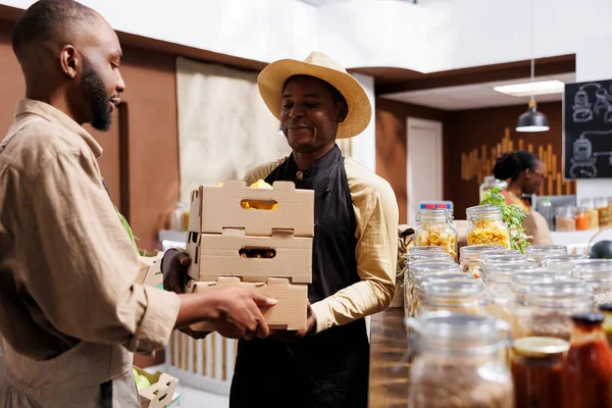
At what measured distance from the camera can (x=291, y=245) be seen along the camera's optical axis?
1.45 metres

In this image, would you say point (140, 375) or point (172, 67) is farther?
point (172, 67)

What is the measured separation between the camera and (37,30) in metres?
1.28

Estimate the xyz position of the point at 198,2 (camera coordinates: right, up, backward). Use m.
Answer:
(-0.92, 1.72, -5.19)

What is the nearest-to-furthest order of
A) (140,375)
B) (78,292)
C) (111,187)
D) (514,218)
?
(78,292), (514,218), (140,375), (111,187)

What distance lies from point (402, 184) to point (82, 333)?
24.9ft

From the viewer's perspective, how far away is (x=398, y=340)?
1.63m

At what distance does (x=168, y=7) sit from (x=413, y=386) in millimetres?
4693

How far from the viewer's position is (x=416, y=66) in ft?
22.0

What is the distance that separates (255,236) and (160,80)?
13.9ft

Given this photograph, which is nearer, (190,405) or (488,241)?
(488,241)

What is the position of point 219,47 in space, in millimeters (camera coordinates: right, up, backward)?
(-762, 1385, -5371)

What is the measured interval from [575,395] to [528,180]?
449 centimetres

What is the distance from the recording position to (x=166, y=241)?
193 inches

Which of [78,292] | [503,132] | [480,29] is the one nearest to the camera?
[78,292]

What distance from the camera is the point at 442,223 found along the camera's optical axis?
200 centimetres

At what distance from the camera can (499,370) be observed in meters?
0.76

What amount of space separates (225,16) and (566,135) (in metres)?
3.47

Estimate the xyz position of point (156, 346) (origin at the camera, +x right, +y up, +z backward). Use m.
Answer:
(-0.29, -0.28, -1.19)

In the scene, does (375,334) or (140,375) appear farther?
(140,375)

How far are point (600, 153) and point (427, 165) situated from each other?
11.6 ft

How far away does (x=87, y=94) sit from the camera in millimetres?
1322

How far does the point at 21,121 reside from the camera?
48.6 inches
